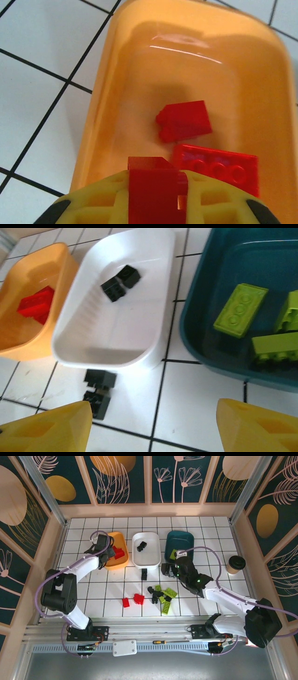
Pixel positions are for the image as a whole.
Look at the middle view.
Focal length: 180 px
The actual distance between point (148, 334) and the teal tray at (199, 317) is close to 8.1 cm.
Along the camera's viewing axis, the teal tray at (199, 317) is 24.2 cm out.
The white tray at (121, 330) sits 30.3 cm from the camera.
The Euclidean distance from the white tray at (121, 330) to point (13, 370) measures 23.7 cm.
